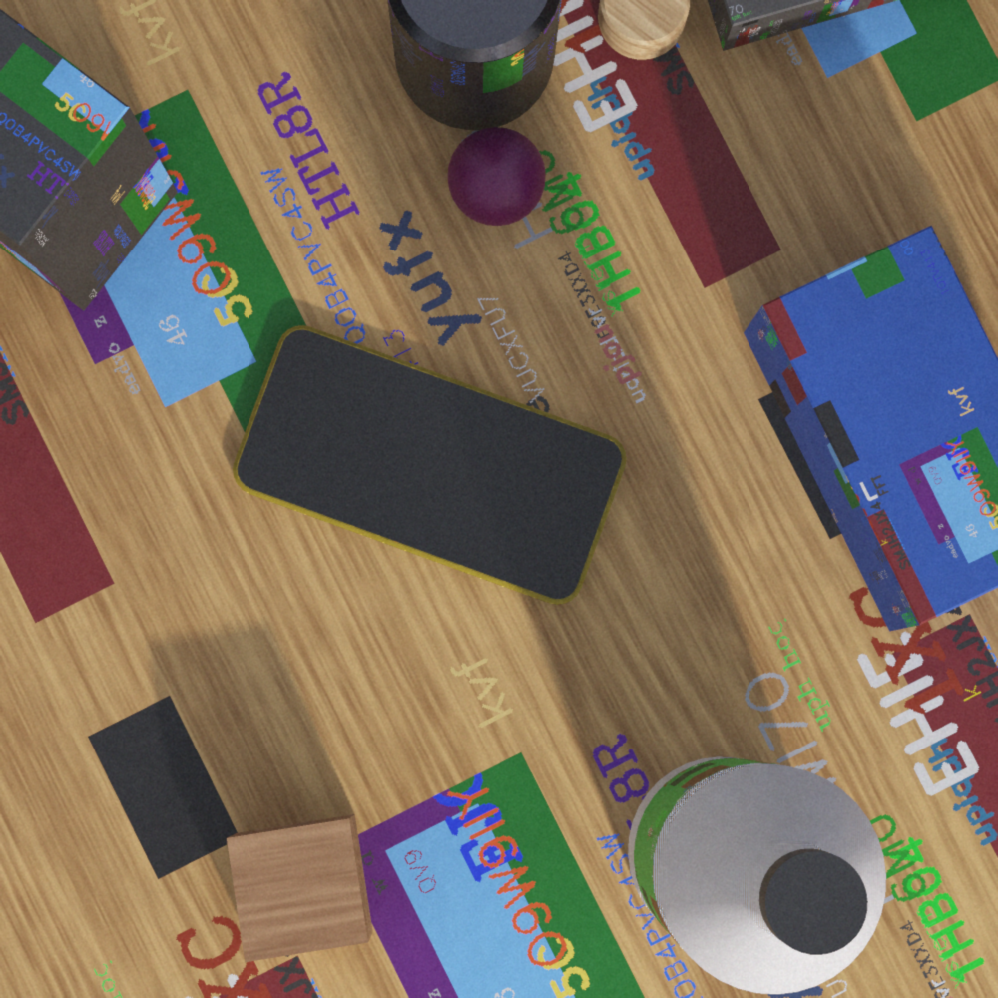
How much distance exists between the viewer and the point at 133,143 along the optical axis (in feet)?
3.21

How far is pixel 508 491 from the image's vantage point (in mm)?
1078

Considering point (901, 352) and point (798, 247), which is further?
point (798, 247)

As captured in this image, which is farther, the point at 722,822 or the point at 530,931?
the point at 530,931

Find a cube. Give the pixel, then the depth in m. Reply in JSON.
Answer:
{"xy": [299, 888], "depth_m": 1.024}

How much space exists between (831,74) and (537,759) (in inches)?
12.13

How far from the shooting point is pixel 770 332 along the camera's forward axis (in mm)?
1028

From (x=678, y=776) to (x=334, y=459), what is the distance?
0.628ft

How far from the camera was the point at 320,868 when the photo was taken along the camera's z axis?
1.02m

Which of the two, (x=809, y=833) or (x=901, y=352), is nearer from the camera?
(x=809, y=833)

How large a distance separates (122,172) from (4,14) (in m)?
0.08

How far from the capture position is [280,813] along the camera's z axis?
3.525 feet

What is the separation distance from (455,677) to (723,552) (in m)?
0.12

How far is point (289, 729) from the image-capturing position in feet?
3.53

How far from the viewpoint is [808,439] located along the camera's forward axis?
1057 millimetres

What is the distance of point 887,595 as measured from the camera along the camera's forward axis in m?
1.05

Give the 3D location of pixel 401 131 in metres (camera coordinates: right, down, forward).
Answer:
(-0.040, -0.152, 1.098)

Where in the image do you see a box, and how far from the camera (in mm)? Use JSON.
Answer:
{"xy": [894, 420], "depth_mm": 1013}

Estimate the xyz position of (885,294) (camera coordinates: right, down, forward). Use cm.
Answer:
(14.8, -7.8, 101.7)
